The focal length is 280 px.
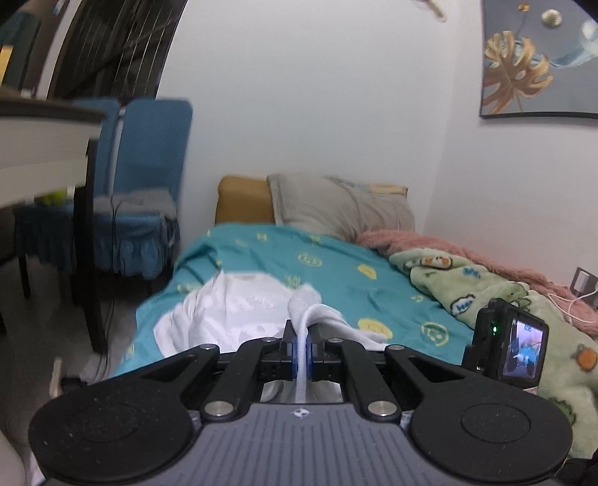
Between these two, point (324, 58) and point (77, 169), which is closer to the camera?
point (77, 169)

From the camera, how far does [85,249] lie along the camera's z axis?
61.2 cm

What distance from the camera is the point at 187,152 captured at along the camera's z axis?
1200 millimetres

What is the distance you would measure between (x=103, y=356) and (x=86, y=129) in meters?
0.732

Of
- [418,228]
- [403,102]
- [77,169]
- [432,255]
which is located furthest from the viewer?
[418,228]

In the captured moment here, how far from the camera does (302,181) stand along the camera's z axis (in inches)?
45.77

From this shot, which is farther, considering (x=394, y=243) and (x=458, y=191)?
(x=458, y=191)

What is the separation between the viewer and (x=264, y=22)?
3.339 ft

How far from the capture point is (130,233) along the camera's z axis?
858 millimetres

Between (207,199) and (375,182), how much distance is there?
849 mm

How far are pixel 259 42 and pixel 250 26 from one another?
0.384 feet

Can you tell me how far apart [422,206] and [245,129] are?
3.382ft

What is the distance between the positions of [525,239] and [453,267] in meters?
0.368

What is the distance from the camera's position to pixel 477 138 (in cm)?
106.7

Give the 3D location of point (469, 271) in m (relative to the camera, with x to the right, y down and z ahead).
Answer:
(0.513, 0.038, 0.747)

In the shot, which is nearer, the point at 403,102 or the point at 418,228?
the point at 403,102

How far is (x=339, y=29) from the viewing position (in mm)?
1073

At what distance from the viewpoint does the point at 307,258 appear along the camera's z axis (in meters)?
0.853

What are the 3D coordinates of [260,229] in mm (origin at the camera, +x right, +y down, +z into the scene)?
(-161, -111, 1044)

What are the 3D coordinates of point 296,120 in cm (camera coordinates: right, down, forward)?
(-3.2, -66.7, 121.9)

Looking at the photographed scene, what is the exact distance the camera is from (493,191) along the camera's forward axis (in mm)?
980

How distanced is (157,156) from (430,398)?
4.612 ft

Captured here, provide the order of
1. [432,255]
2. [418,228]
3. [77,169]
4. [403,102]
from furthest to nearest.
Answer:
[418,228] → [403,102] → [432,255] → [77,169]
